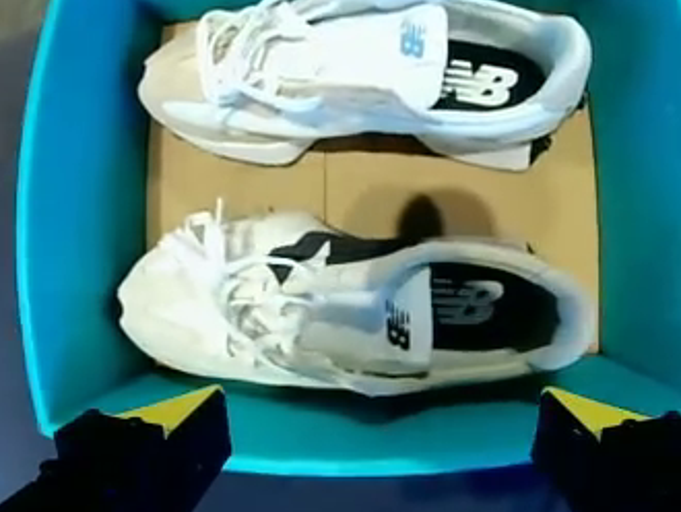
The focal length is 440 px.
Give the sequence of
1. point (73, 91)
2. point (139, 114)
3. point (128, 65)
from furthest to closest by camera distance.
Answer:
point (139, 114), point (128, 65), point (73, 91)

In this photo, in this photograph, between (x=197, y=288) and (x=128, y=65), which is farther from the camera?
(x=128, y=65)

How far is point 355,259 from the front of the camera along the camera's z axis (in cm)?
22.2

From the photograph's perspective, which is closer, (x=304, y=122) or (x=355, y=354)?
(x=355, y=354)

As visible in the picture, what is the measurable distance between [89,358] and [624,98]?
39.5 cm

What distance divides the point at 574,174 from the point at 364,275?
0.201m

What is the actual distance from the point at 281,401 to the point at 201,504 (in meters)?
0.181

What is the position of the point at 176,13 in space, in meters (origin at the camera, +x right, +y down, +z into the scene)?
(-0.139, -0.194, 0.298)

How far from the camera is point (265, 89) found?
0.215m

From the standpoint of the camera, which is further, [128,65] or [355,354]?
[128,65]

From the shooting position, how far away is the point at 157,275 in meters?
0.251

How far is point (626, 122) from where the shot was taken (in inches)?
9.46

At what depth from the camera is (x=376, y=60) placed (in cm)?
20.8

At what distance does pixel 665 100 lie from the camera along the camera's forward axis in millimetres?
193

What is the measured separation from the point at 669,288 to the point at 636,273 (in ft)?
0.126

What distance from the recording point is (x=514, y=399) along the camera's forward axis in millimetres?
227

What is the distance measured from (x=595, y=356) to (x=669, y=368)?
0.090m

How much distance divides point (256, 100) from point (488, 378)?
19.2cm

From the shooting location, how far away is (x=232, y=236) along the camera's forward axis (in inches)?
10.01

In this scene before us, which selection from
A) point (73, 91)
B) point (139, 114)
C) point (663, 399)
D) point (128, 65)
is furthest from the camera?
point (139, 114)

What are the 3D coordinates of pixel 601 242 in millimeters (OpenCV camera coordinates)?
(198, -9, 289)

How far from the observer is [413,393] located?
25.0 cm

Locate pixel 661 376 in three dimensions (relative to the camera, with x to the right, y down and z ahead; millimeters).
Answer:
(196, 78, 208)
